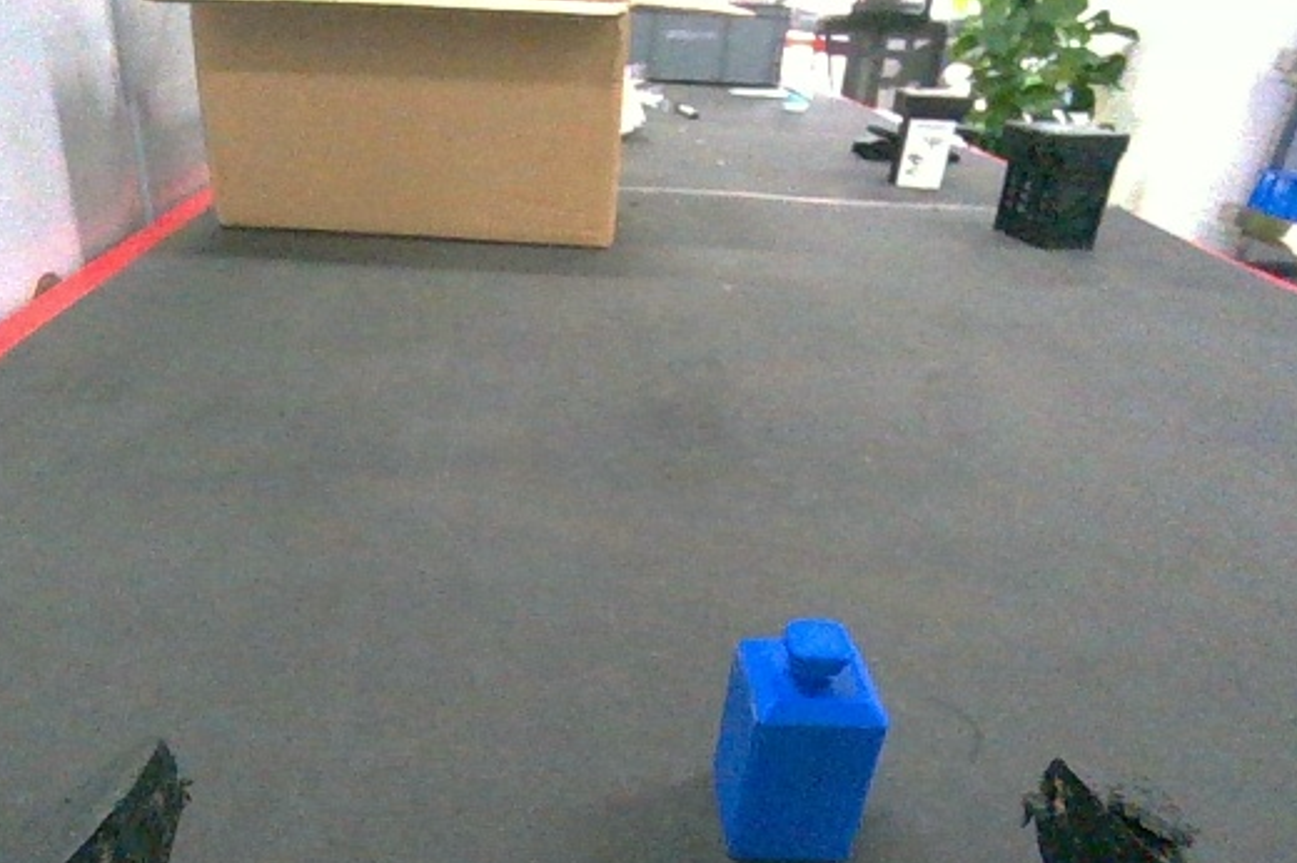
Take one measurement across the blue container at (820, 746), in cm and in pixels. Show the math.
True span ≈ 5.4 cm
Edge pixels: (723, 730), (875, 755)
Span in pixels = √((875 - 723)² + (755 - 730)²) = 154 px
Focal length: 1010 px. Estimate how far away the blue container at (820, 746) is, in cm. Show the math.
Distance from the camera = focal length × true span / span in pixels = 1010 × 5.4 / 154 = 35.4 cm
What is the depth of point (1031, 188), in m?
1.244
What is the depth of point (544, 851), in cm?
37.2
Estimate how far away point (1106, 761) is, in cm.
42.4
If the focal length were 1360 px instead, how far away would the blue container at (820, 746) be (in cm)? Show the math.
Distance from the camera = focal length × true span / span in pixels = 1360 × 5.4 / 154 = 47.7 cm
